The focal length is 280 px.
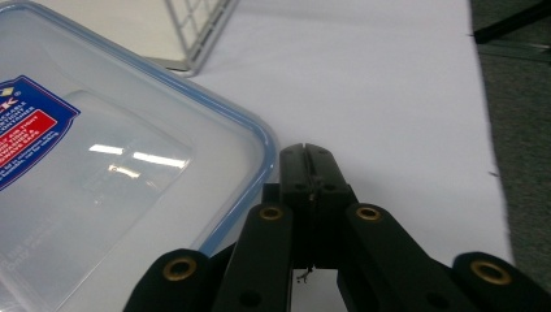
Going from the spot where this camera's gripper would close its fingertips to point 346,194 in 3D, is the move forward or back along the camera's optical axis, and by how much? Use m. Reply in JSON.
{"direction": "back", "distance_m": 0.033}

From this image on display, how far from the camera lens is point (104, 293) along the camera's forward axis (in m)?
0.14

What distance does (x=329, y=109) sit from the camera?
0.20m

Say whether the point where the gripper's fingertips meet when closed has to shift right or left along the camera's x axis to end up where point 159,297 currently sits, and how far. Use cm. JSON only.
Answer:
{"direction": "left", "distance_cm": 3.0}

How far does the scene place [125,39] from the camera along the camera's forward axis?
0.23 m

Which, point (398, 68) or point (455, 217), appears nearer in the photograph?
point (455, 217)

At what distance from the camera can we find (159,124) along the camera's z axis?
196 mm

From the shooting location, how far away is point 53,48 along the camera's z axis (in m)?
0.24

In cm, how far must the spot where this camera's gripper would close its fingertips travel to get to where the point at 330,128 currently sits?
8.4

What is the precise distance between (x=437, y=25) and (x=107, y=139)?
271mm

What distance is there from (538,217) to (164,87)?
917 millimetres

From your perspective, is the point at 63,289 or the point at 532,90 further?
the point at 532,90

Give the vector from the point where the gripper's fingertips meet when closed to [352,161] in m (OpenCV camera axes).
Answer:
(0.039, -0.003, 0.061)

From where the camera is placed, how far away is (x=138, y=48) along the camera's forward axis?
21.9cm

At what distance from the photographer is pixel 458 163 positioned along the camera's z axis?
6.70 inches

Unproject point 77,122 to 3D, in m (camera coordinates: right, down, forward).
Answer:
(-0.141, -0.023, 0.200)

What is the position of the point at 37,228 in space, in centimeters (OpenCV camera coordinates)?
(-13.8, 4.2, 16.3)

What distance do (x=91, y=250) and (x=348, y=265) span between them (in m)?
0.15

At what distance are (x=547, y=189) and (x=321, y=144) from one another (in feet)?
2.93

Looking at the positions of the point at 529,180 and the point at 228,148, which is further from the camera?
the point at 529,180

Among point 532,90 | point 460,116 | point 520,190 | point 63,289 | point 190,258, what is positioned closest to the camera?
point 190,258

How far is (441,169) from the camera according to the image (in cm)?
16.9

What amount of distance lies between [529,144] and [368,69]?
2.918 ft

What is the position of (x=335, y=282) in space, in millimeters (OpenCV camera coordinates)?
(30, 63, 140)

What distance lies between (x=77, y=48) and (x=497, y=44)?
4.167ft

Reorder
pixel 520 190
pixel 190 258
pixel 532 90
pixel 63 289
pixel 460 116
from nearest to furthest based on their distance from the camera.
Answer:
pixel 190 258, pixel 63 289, pixel 460 116, pixel 520 190, pixel 532 90

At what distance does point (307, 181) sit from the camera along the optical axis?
8.6 centimetres
